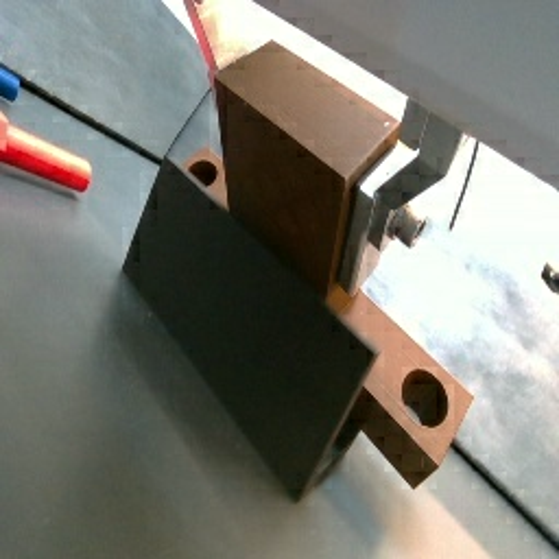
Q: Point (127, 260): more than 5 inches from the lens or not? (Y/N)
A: Y.
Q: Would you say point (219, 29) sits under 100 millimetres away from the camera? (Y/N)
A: N.
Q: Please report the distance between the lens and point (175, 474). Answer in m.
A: Its depth is about 0.095 metres.
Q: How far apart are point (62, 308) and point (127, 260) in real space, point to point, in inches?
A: Straight line: 2.1 inches.
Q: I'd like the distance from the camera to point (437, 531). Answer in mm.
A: It's roughly 165 millimetres from the lens.
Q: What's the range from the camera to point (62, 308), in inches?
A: About 4.7 inches from the camera.
